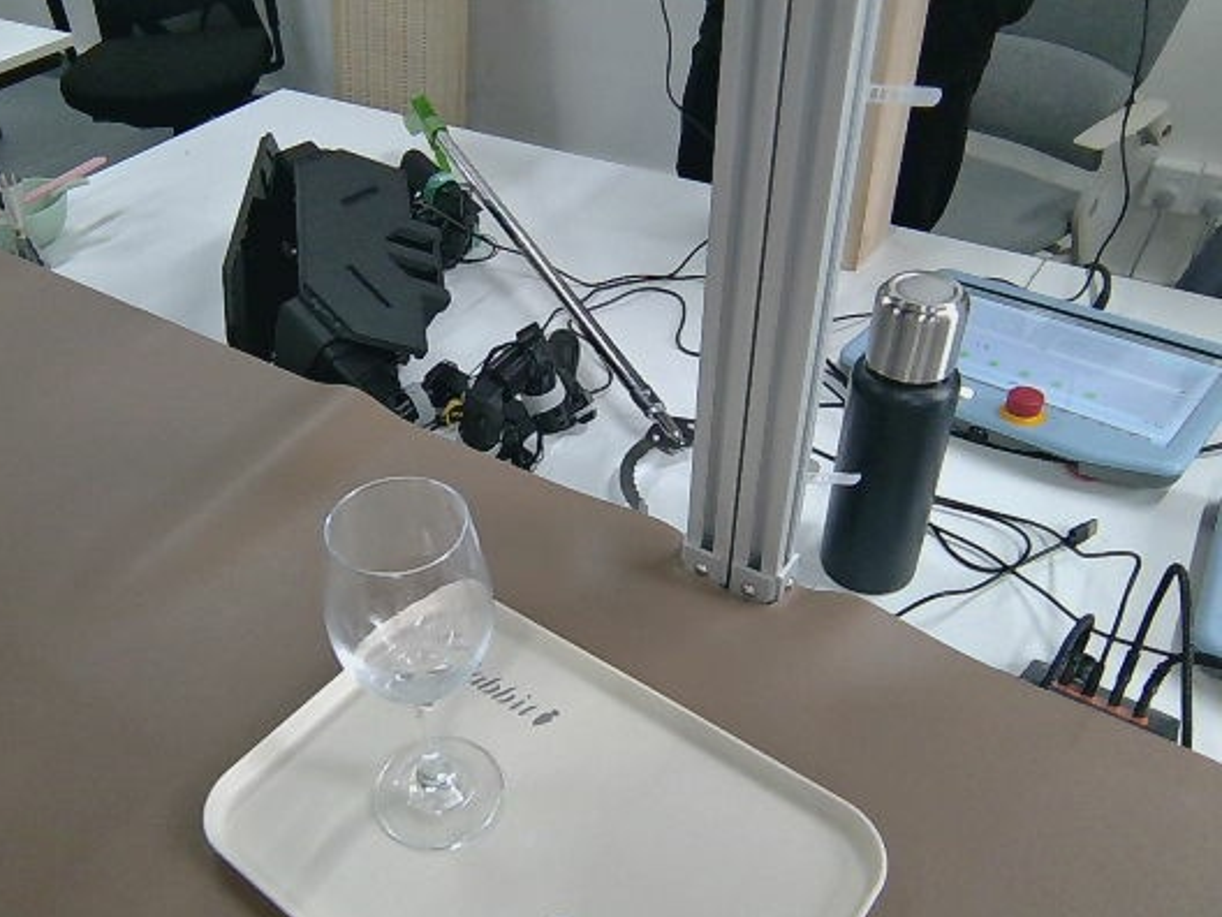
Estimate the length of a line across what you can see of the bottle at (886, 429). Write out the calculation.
Actual size: about 6.7 cm
Opposite edges: (844, 421), (946, 442)
Size in the image = sqrt((946 - 844)^2 + (442 - 421)^2) = 104 px
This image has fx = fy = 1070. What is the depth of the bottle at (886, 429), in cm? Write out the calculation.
Distance = focal length * actual size / size in the image = 1070 * 6.7 / 104 = 68.9 cm
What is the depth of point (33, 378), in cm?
93.5
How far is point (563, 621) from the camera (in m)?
0.669
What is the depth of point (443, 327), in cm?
114.7
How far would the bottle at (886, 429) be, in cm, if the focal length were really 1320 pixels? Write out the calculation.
Distance = focal length * actual size / size in the image = 1320 * 6.7 / 104 = 85.0 cm
